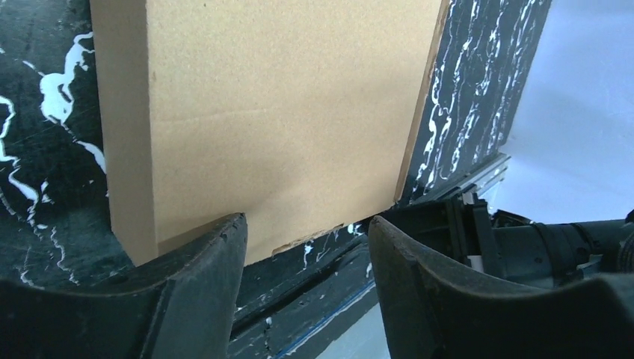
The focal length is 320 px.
how much further forward from the gripper tips to the cardboard seen at (258, 91)

Approximately 3.2 centimetres.

Am I to the right of the cardboard seen at (258, 91), meaning I should slide left?

Yes.

